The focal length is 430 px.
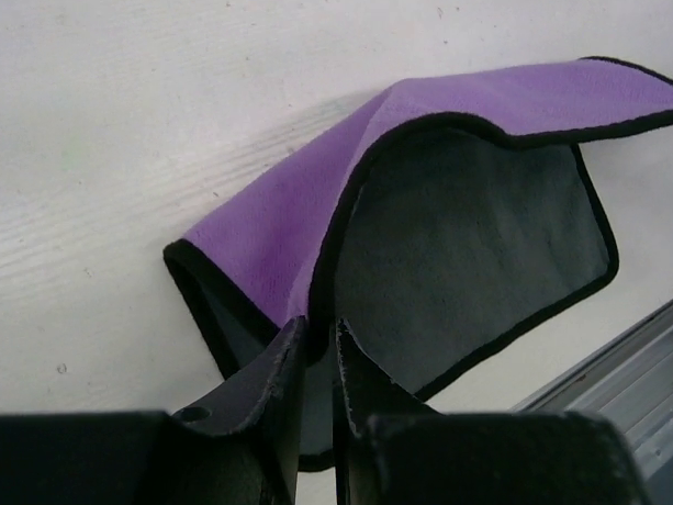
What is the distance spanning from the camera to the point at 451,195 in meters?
0.279

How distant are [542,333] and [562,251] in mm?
61

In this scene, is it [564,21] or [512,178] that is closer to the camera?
[512,178]

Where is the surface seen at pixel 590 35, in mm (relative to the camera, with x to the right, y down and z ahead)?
(198, -169, 327)

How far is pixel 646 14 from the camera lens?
34.9 centimetres

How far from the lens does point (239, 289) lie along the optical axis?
0.689ft

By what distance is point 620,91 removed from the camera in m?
0.222

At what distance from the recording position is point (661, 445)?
33.0 cm

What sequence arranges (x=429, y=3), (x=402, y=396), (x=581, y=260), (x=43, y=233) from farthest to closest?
(x=581, y=260)
(x=429, y=3)
(x=43, y=233)
(x=402, y=396)

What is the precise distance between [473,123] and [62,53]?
7.88 inches

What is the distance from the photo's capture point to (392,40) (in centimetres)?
27.0

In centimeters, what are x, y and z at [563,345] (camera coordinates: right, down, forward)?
(16.6, 6.8, 30.7)

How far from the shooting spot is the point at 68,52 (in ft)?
0.689

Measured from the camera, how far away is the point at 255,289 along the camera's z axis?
210 millimetres

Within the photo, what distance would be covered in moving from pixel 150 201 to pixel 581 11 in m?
0.344

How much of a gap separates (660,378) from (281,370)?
371 millimetres

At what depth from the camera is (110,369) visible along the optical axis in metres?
0.211

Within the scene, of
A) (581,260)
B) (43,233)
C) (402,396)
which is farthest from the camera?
(581,260)

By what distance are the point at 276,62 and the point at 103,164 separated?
109 millimetres

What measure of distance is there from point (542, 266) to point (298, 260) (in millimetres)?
187

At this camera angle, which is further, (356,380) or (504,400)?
(504,400)

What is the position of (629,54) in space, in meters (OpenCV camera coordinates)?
(0.239, -0.162, 0.342)

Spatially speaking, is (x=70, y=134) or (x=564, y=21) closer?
(x=70, y=134)
